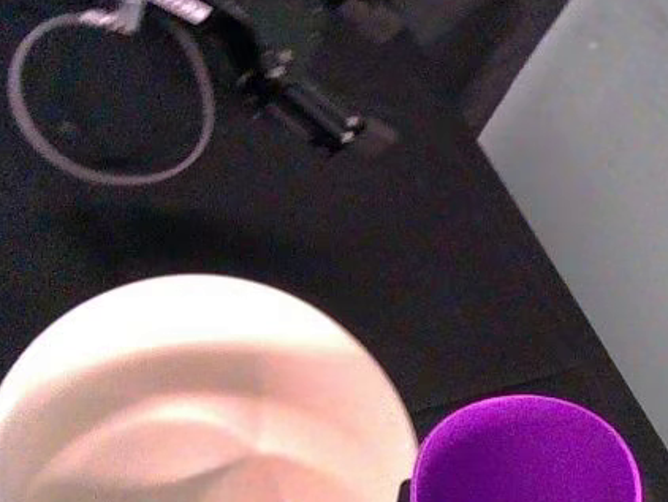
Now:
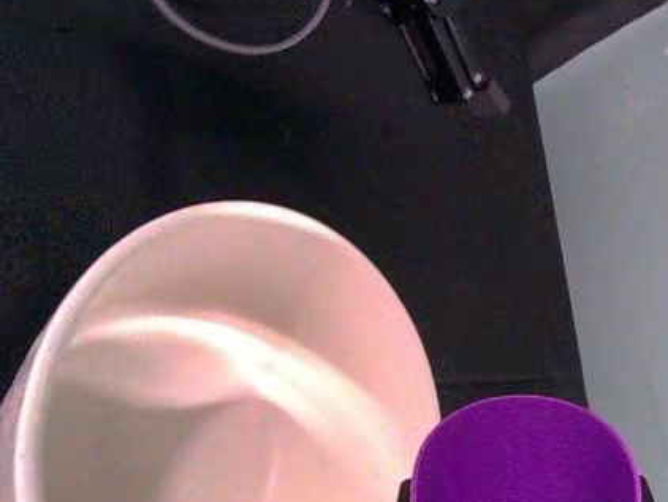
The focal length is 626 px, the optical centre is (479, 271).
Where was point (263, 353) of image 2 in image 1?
[245, 415]
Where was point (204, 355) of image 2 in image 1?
[192, 432]
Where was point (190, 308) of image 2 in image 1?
[162, 394]
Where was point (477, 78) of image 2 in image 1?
[351, 122]
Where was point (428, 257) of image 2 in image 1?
[402, 298]
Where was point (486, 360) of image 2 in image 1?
[494, 370]
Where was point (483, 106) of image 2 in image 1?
[370, 144]
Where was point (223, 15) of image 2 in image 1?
[143, 163]
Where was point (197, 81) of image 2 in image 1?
[132, 221]
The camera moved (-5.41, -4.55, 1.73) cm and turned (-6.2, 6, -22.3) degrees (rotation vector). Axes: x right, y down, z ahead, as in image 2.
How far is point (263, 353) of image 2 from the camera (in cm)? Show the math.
Same point in image 1: (245, 415)
Lens distortion: small
Without the rotation = (245, 415) rotated by (6.2, -6, 22.3) degrees = (145, 237)
Parallax in x = 145 − 263 = -118 px
Pixels from centre = 145 − 479 = -334 px
Depth = (focal length × move right − pixels from centre × move ahead) ÷ parallax = (626 × (-5.41) − (-334) × 1.73) ÷ (-118) = (-3386.66 − (-577.82)) ÷ (-118) = -2808.84 ÷ (-118) = 23.8 cm
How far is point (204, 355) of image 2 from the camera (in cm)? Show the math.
Same point in image 1: (192, 432)
Lens distortion: small
Without the rotation = (192, 432) rotated by (6.2, -6, 22.3) degrees = (85, 232)
Parallax in y = 232 − 355 = -123 px
Pixels from centre = 232 − 271 = -39 px
Depth = (focal length × move down − pixels from centre × move ahead) ÷ parallax = (626 × (-4.55) − (-39) × 1.73) ÷ (-123) = (-2848.3 − (-67.47)) ÷ (-123) = -2780.83 ÷ (-123) = 22.6 cm
